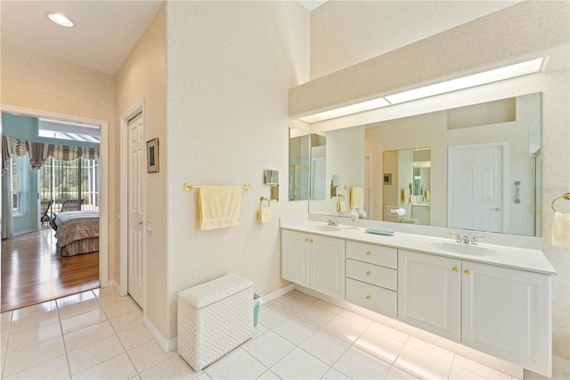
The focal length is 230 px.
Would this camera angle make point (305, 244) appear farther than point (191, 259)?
Yes

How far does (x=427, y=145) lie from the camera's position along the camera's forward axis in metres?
2.33

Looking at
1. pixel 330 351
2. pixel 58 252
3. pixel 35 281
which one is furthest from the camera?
pixel 58 252

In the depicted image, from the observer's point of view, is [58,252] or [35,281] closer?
[35,281]

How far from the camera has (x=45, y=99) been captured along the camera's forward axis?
8.66 feet

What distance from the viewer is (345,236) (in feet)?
7.63

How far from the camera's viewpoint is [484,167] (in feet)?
6.66

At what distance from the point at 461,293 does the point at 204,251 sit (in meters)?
2.07

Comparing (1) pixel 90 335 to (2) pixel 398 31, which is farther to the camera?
(2) pixel 398 31

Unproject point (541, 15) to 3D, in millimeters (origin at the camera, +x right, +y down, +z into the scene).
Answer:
(1648, -1121, 1506)

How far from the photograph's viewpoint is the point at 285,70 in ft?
9.73

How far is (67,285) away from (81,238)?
5.27ft

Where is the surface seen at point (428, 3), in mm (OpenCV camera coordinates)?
(1469, -1905, 2389)

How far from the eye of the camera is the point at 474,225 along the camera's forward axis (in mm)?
2072

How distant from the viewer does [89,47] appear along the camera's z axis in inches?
97.8

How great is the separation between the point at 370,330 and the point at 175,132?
2517 millimetres

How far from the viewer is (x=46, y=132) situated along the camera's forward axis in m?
6.27

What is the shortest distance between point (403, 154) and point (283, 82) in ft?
5.46

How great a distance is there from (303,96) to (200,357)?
9.00 ft

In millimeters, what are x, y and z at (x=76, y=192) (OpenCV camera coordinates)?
(-6581, 70, 7371)

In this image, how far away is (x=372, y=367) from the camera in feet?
5.89

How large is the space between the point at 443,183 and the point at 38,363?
12.1 feet

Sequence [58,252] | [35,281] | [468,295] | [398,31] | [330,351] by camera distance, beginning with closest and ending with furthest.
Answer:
[468,295] → [330,351] → [398,31] → [35,281] → [58,252]
